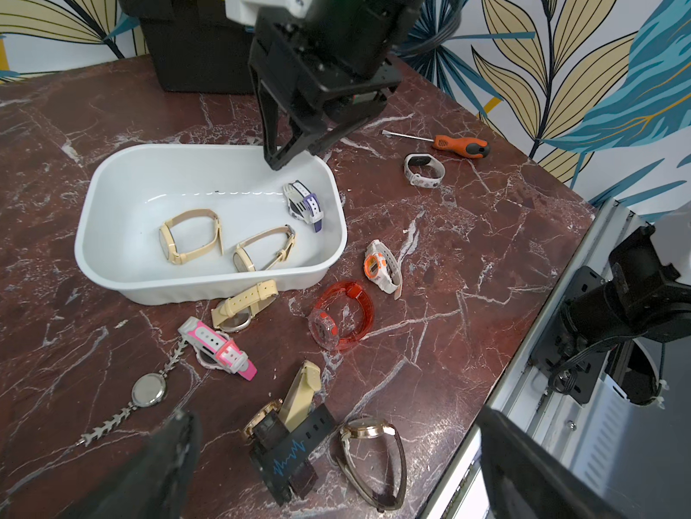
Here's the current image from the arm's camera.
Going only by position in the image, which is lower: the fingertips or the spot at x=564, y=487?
the spot at x=564, y=487
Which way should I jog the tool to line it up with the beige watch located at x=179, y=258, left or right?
left
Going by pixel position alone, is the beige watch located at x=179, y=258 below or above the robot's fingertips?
above
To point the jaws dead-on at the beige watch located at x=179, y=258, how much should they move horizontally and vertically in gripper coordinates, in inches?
left 6.7; down 2.1
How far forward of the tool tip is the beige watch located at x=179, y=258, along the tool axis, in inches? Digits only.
8.5
